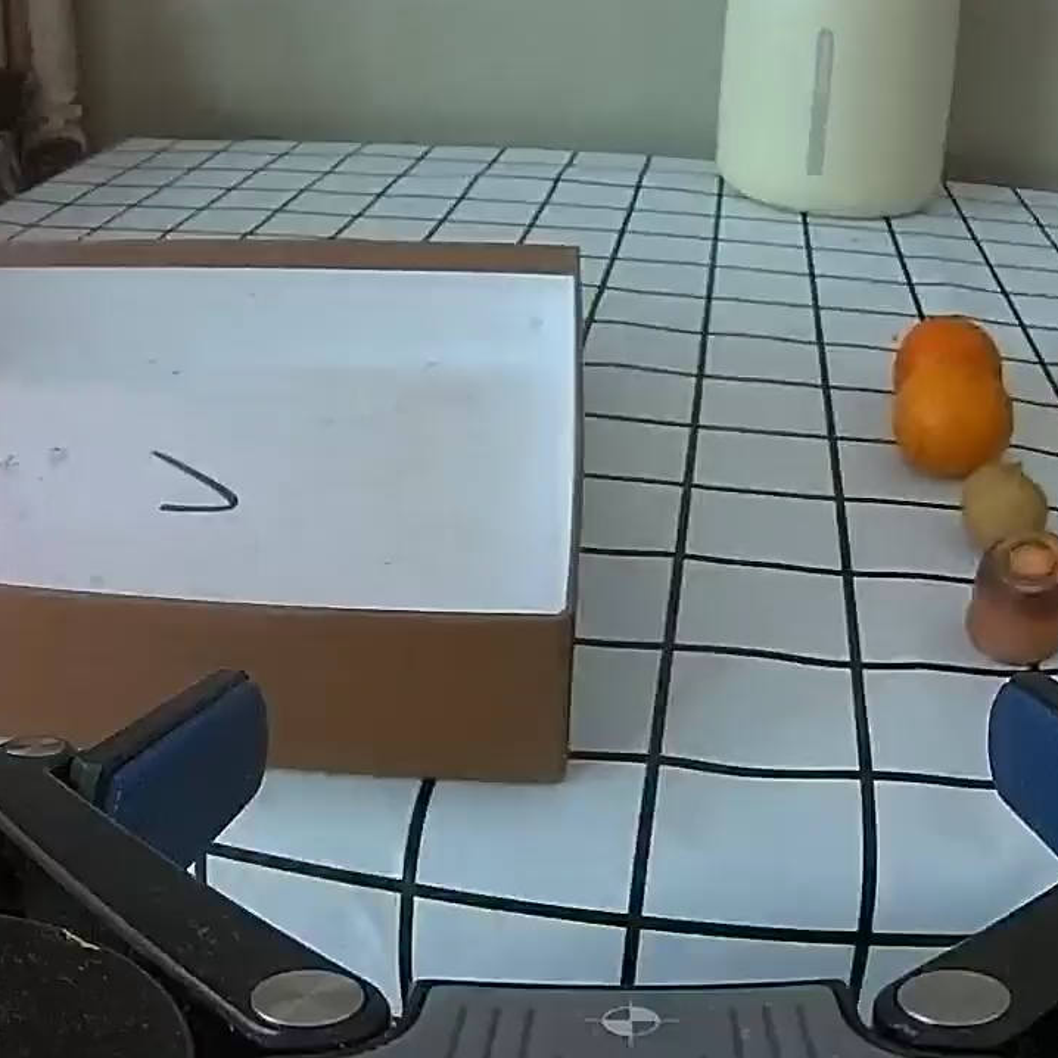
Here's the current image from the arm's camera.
Within the frame, could more equal-width items be lined up side by side to the left of the small round orange fruit located at (x=955, y=417) than to its right? Answer: yes
If you covered the half of the photo that does show the small round orange fruit located at (x=955, y=417), which half would stay visible, right or left? Answer: left
